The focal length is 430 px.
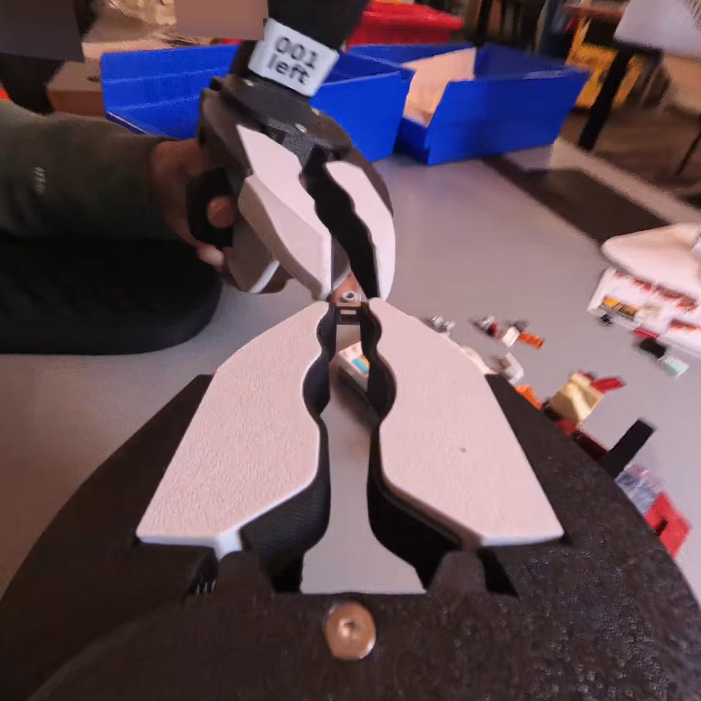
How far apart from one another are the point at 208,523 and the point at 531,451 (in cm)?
5.6

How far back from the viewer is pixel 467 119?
52.6cm

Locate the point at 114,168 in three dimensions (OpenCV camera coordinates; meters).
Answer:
(-0.158, -0.121, 0.277)

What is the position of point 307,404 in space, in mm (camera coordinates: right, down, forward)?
(-9, 11, 91)

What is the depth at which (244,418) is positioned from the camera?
8.4 cm

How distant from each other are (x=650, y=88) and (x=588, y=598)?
571.4 cm

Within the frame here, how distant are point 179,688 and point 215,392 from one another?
53 millimetres

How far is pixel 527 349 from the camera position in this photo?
0.31 meters

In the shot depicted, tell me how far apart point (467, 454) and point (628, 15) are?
464 millimetres

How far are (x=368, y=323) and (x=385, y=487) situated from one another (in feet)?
0.19

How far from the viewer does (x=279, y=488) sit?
2.81 inches

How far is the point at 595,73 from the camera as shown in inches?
144.62

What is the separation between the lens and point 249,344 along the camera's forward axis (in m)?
0.10

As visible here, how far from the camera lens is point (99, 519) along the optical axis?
0.07m

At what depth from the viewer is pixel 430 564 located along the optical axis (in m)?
0.07

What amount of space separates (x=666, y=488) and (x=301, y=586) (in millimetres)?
201

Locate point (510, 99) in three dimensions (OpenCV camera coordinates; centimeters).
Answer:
(20.6, -32.7, 54.1)

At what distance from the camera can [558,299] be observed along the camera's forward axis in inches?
14.05
